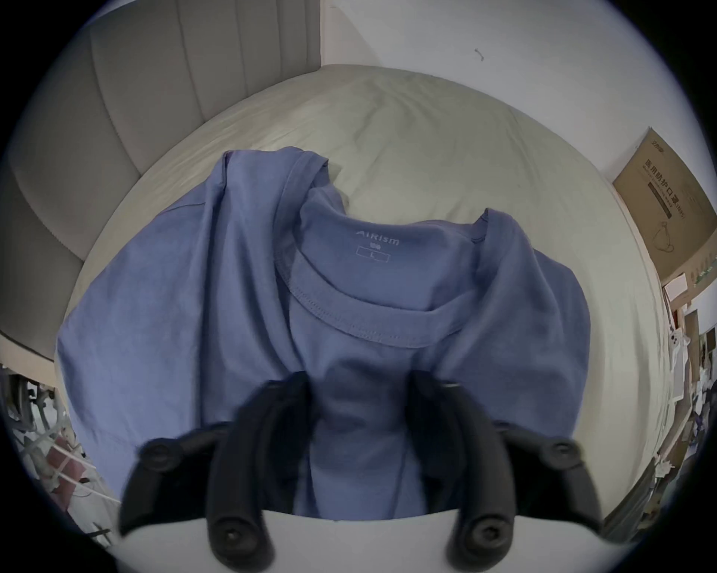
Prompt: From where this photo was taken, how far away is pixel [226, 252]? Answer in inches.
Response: 6

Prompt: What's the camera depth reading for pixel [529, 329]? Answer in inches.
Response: 5

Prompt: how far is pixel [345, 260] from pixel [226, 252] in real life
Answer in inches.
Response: 4

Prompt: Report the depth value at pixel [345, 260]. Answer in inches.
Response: 6

